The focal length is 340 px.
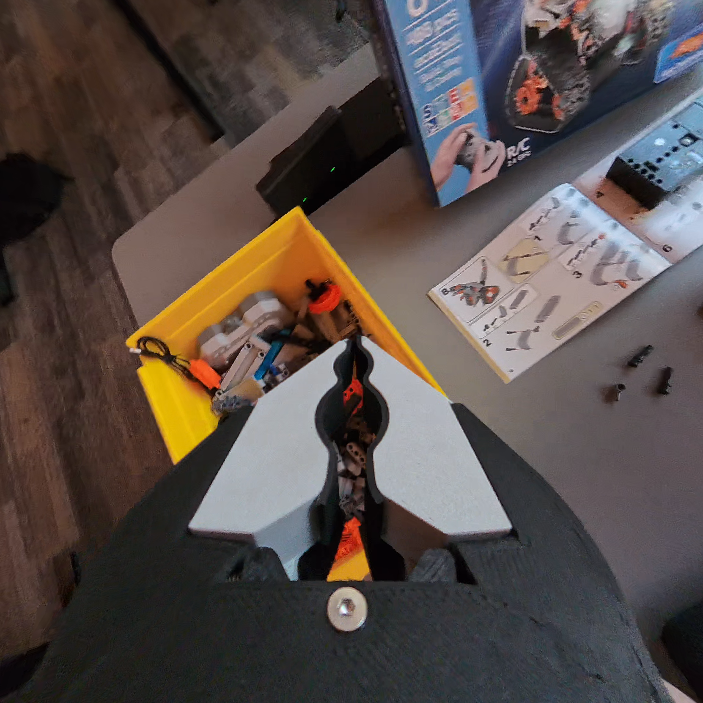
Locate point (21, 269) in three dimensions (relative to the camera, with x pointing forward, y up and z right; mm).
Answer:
(1764, 391, -1639)

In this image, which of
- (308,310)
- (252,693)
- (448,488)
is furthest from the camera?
(308,310)

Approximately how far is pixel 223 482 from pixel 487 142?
0.38 m

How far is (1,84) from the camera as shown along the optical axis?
91.30 inches

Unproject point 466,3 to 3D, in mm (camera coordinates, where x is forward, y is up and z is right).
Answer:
(274, 259, 88)

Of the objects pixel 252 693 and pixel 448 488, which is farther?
pixel 448 488

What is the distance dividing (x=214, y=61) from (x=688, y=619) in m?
2.38

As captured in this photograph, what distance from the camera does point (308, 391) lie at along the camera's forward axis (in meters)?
0.10

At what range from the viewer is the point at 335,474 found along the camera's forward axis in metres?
0.07

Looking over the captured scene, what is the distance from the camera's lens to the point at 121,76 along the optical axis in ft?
6.44

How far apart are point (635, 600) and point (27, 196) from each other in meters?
2.53

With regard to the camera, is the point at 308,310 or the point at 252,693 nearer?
the point at 252,693

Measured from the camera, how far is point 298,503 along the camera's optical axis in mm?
68

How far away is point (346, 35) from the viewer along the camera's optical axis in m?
1.56

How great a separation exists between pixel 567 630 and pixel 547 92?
409mm

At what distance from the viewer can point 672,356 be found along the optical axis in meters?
0.29

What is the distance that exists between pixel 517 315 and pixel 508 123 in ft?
0.58

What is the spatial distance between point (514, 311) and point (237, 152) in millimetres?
442

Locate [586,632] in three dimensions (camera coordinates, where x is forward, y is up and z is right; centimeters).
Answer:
(4.7, -4.2, 3.5)

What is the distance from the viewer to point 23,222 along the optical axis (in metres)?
1.78

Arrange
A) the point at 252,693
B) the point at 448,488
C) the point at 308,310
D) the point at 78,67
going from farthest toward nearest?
the point at 78,67
the point at 308,310
the point at 448,488
the point at 252,693

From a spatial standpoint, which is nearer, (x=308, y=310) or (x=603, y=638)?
(x=603, y=638)

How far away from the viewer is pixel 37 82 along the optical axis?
2.20 meters
